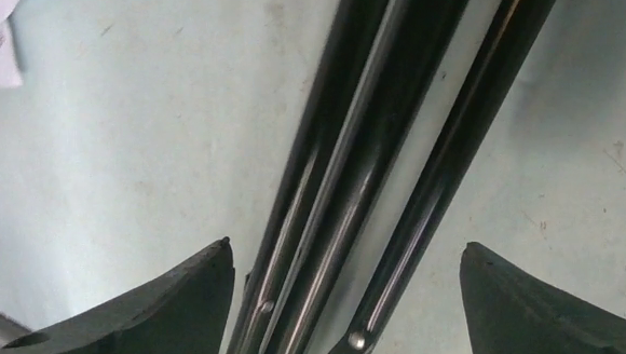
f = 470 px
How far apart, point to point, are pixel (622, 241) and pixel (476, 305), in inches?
Around 2.5 in.
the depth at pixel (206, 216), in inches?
Around 10.4 in.
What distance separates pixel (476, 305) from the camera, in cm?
Around 12.6 cm.
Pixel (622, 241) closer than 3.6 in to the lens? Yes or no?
No.
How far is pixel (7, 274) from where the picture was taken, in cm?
Around 43.8 cm.
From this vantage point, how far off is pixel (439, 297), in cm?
Around 19.1 cm.
